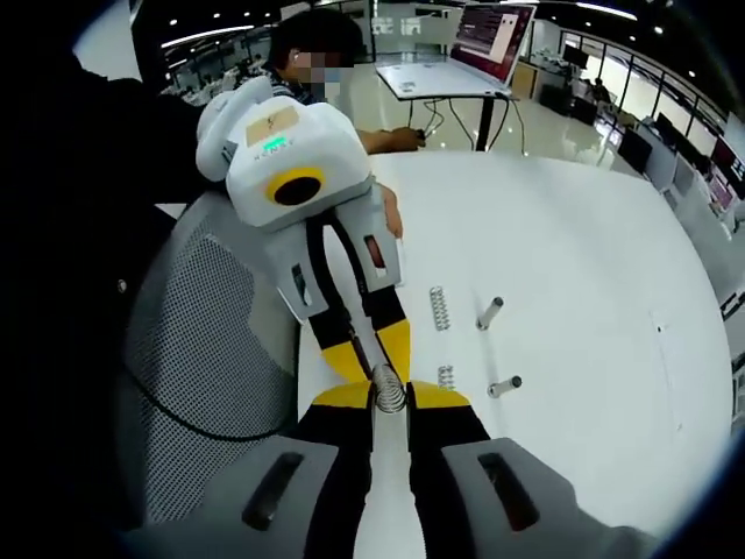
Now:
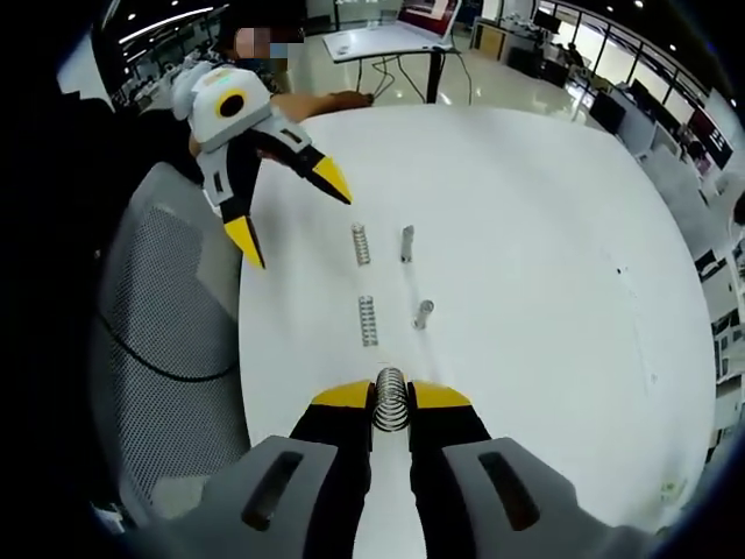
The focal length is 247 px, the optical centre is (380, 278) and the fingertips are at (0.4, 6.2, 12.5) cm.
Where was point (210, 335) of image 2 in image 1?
[258, 391]
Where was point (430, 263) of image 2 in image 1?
[505, 331]
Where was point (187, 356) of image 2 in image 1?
[232, 414]
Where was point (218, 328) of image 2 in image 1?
[268, 384]
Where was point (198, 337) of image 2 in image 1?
[244, 392]
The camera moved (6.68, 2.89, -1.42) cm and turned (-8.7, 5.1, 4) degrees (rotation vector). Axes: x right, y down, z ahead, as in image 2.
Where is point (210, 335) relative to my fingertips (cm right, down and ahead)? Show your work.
Match in image 1: (258, 391)
Lens distortion: too large to triangulate
Depth by eye ≈ 24.3 cm
Right of the camera ≈ -20.8 cm
Down from the camera ≈ 7.0 cm
Offset = (right, down, depth) - fingertips = (-20.8, 7.0, 24.3) - (0.4, 6.2, 12.5) = (-21.2, 0.8, 11.8) cm
If I closed now, would that point be between the fingertips? no
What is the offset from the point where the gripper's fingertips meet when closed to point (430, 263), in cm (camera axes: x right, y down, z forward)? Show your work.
Match in image 1: (505, 331)
Lens distortion: too large to triangulate
Depth by eye ≈ 29.5 cm
Right of the camera = (x - centre x) × depth / focal length = (430 - 380) × 29.5 / 247 = 6.0 cm
Down from the camera = (y - centre y) × depth / focal length = (263 - 278) × 29.5 / 247 = -1.8 cm
Offset = (right, down, depth) - fingertips = (6.0, -1.8, 29.5) - (0.4, 6.2, 12.5) = (5.6, -8.0, 17.0) cm
If I closed now, would that point be between the fingertips? no
